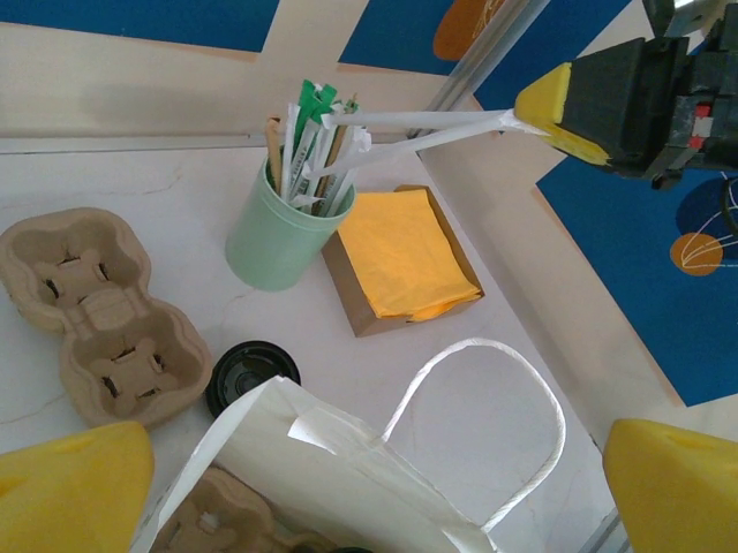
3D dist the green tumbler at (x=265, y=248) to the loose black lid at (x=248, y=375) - 138 mm
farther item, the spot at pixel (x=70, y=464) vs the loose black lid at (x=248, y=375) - the loose black lid at (x=248, y=375)
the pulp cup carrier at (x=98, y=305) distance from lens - 384 mm
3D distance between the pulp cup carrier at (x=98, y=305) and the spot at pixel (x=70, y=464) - 360 mm
